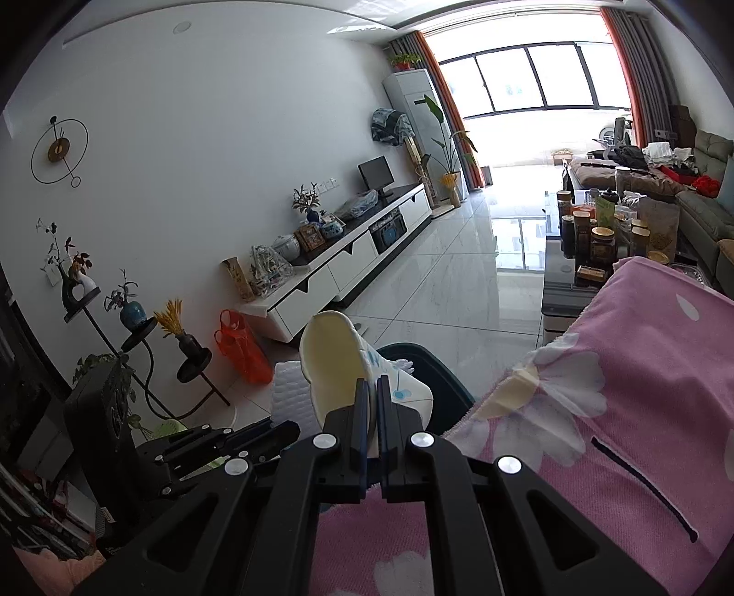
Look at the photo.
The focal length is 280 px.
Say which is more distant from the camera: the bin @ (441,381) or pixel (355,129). pixel (355,129)
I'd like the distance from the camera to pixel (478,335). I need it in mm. 1134
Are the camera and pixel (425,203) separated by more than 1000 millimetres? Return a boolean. True
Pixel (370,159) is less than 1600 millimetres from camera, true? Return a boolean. False
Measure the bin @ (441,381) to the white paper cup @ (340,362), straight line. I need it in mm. 182
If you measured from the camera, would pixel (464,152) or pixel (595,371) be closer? pixel (595,371)
